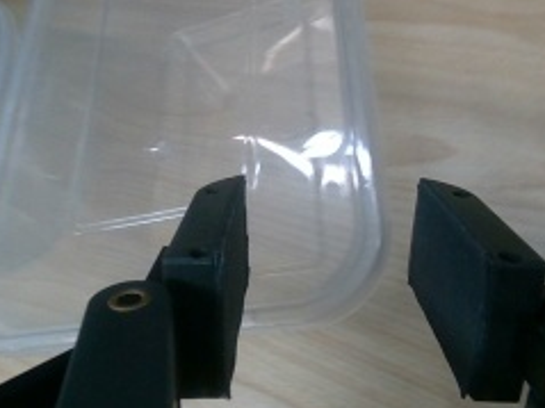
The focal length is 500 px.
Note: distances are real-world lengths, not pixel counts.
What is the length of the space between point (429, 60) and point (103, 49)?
167 millimetres

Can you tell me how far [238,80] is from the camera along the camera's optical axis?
21.5cm

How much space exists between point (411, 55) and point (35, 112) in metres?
0.190

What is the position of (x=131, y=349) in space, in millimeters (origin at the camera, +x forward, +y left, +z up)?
(61, 17, -18)

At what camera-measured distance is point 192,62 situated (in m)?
0.230

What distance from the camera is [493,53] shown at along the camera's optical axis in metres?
0.175

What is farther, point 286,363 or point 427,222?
point 286,363

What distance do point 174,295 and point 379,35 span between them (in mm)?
157

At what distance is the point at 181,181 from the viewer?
207 millimetres

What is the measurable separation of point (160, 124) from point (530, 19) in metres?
0.154

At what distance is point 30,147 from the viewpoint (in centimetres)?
24.9

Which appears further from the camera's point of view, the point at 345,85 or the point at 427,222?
the point at 345,85

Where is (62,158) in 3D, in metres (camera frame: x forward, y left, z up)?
(0.237, 0.100, 0.022)

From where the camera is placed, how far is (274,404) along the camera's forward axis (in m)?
0.159

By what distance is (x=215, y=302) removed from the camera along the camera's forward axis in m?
0.076

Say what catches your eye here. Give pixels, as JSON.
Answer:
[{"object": "clear rectangular container", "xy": [176, 140]}]

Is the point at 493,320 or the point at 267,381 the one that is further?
the point at 267,381

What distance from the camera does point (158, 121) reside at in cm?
22.4
